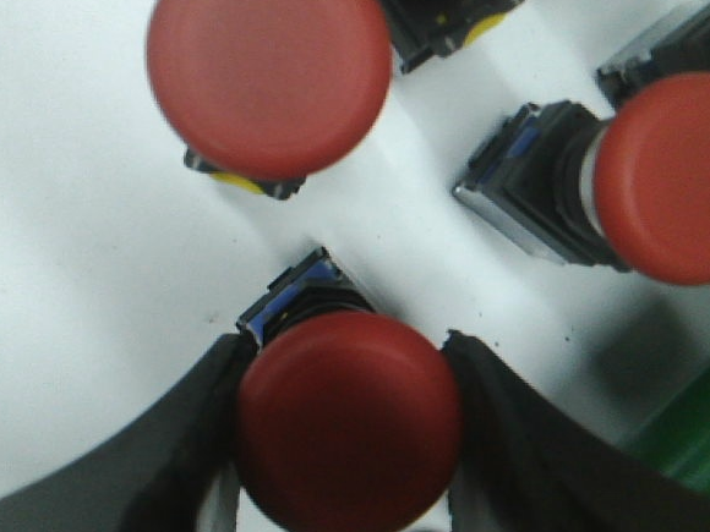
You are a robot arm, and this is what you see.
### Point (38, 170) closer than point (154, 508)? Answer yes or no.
no

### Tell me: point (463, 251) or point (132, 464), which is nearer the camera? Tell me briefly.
Point (132, 464), by the look of it.

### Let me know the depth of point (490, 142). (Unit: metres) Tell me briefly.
The camera is 0.166 meters from point (490, 142).

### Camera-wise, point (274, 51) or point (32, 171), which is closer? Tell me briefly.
I'd say point (274, 51).

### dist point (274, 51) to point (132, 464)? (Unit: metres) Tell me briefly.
Close to 0.062 meters.

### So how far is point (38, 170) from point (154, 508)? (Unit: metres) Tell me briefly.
Approximately 0.122 meters.

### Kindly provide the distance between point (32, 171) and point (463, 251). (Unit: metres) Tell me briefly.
roughly 0.121 meters

